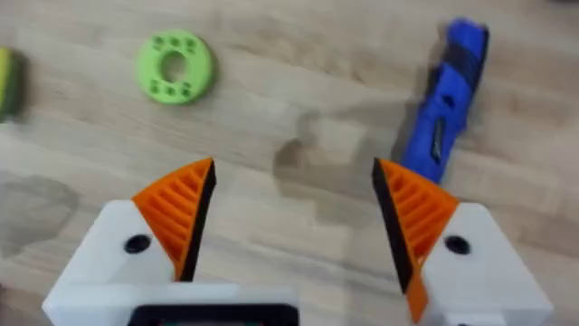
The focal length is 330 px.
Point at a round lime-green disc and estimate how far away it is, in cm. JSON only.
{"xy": [177, 91], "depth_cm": 39.0}
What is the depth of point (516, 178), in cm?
38.9
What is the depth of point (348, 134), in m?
0.401
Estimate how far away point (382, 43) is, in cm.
39.1
